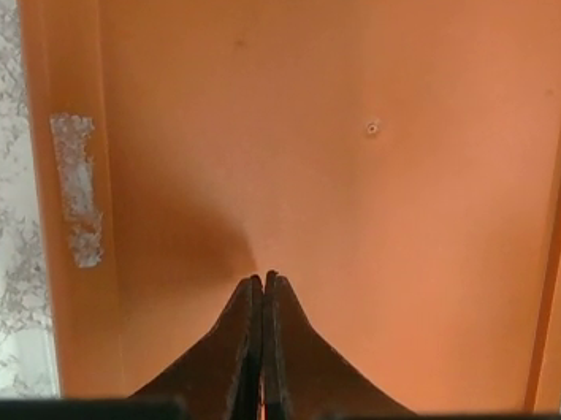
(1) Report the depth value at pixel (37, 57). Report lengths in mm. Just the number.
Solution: 124
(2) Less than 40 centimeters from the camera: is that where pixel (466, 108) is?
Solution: yes
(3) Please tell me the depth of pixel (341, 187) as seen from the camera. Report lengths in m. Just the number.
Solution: 0.162
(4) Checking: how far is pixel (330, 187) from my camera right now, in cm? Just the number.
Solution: 16.1
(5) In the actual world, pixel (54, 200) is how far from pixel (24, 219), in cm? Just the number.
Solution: 15.6
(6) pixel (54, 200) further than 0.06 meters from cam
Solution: yes
